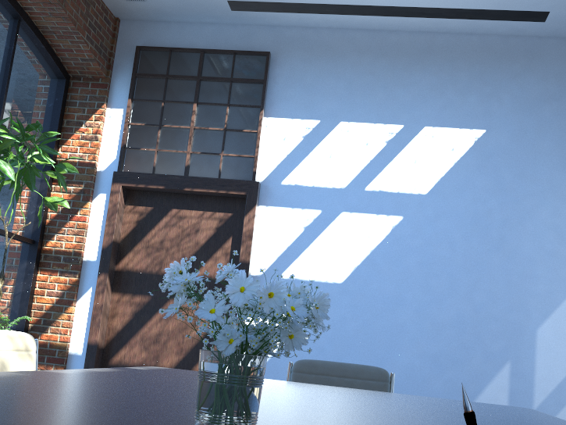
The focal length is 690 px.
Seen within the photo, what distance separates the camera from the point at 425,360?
19.3 feet

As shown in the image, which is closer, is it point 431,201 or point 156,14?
point 431,201

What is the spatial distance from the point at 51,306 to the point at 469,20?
4.60 meters

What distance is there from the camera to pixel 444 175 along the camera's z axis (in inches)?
244

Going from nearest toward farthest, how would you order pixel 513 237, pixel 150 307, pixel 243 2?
1. pixel 513 237
2. pixel 150 307
3. pixel 243 2

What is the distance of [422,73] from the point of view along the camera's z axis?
6422mm

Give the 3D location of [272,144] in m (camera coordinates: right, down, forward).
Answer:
(-0.09, -0.64, 6.48)

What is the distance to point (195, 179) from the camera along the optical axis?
6.42m

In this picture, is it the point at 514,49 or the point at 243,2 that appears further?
the point at 243,2

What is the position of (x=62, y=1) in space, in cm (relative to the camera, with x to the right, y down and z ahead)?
(-184, -175, 585)

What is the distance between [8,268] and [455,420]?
16.7 ft

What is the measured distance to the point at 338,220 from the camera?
6.25m

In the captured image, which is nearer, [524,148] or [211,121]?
[524,148]

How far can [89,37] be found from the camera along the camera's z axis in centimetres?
639

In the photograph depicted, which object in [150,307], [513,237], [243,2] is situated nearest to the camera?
[513,237]

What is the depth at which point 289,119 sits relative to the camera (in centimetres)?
651

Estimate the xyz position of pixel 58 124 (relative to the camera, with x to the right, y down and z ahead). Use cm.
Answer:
(-215, -84, 669)

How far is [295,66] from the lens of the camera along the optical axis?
21.7 ft

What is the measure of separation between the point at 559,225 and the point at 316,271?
84.7 inches

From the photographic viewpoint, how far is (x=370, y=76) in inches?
255

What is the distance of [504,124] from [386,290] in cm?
183

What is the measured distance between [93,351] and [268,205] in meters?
2.06

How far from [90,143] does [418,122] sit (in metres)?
3.11
